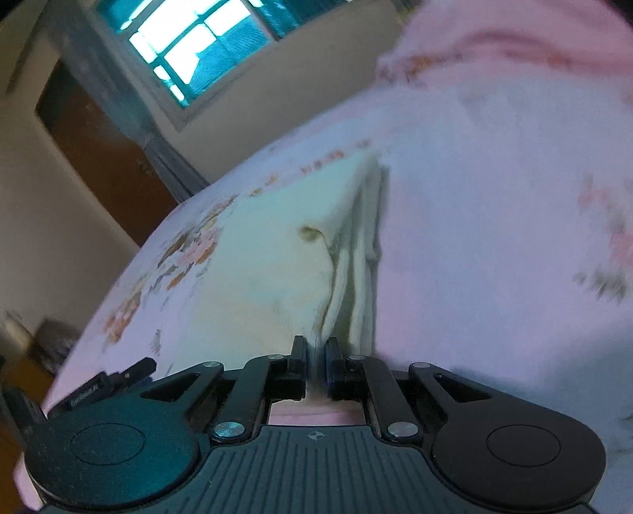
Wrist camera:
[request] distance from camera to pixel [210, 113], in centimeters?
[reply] 156.2
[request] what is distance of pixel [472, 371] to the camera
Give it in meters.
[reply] 0.112
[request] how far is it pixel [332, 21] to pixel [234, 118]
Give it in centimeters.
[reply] 82.5
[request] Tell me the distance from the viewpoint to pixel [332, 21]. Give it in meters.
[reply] 1.147
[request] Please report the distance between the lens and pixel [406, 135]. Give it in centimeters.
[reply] 33.1
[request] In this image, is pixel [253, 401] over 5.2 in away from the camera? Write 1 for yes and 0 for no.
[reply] 0
